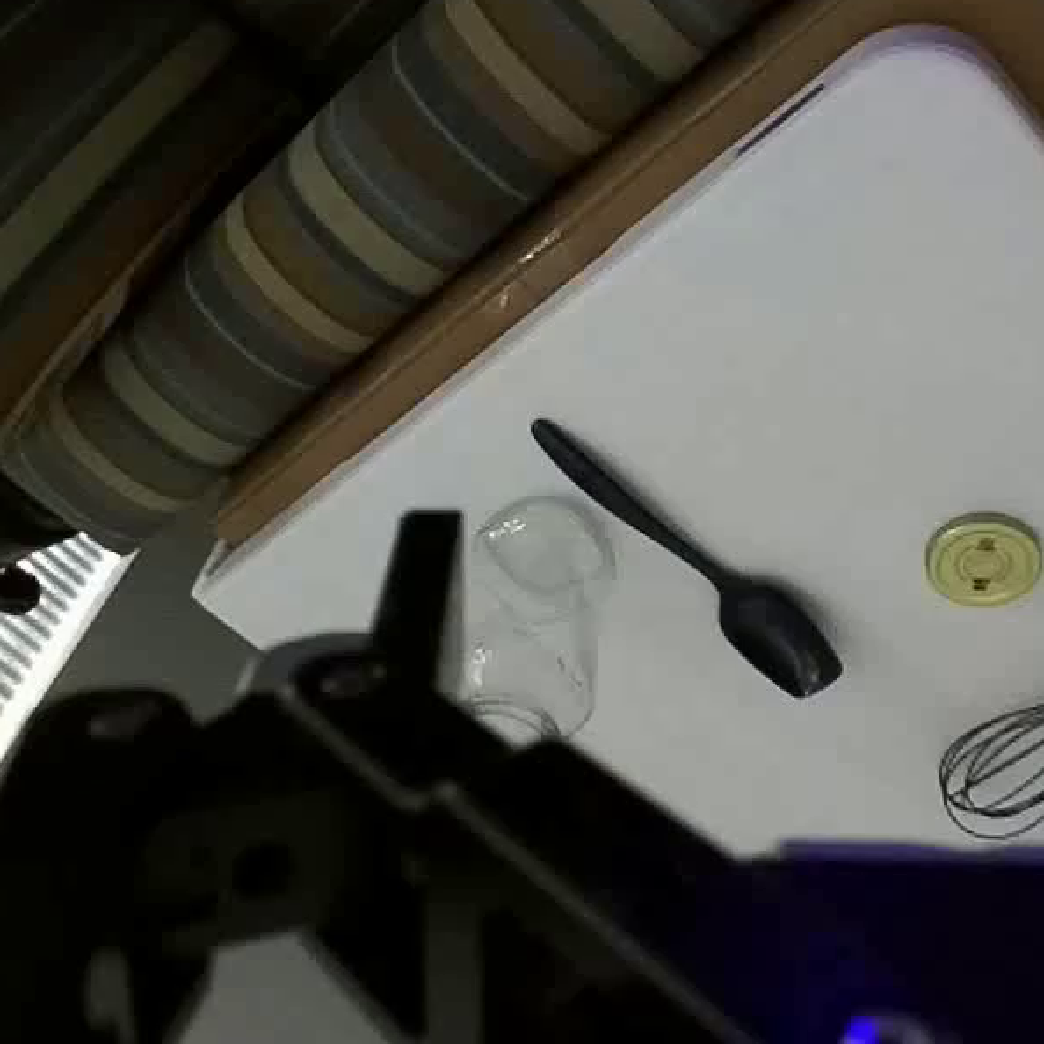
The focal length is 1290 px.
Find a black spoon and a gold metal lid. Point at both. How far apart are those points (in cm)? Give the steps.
Black spoon: pixel (767, 624), depth ≈ 80.2 cm
Gold metal lid: pixel (985, 554), depth ≈ 76.8 cm
Gap across the image ≈ 13.4 cm
Depth gap = 80.2 − 76.8 = 3.4 cm
Straight-line distance = √(gap across the image² + depth gap²) = √(13.4² + 3.4²) = 13.8 cm
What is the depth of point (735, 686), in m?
0.87
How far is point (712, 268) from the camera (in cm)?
69.6
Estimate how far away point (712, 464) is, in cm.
76.9
